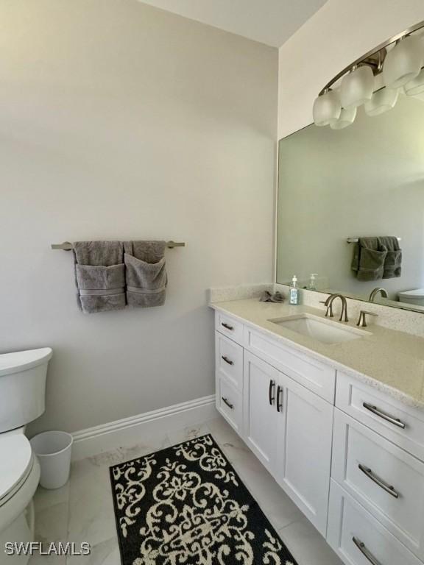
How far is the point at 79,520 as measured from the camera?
1.31 m

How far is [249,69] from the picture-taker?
1834mm

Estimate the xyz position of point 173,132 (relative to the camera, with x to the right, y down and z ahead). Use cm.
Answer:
(-23, -89, 167)

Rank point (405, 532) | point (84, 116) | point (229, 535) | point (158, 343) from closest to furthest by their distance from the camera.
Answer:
point (405, 532), point (229, 535), point (84, 116), point (158, 343)

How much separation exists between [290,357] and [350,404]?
0.31 meters

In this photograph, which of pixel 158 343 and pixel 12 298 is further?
pixel 158 343

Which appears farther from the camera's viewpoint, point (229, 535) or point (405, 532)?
point (229, 535)

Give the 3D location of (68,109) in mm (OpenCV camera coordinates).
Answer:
(-733, -883, 1440)

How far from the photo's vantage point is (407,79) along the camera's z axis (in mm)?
1110

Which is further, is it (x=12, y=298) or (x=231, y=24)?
(x=231, y=24)

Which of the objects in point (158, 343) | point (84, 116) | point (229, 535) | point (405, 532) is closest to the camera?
point (405, 532)

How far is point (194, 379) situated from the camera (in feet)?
6.42

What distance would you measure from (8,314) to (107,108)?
1.19m

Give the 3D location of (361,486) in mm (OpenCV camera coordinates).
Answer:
(497, 682, 943)

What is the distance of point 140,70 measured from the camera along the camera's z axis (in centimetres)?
156

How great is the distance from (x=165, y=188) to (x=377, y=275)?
129cm

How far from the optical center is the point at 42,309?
1.49 meters

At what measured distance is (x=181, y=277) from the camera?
1.81 m

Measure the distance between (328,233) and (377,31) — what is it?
98cm

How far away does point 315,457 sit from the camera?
112 centimetres

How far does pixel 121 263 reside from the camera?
154 centimetres

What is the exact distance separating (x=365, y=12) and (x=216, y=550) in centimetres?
252

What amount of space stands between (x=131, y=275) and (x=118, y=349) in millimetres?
477
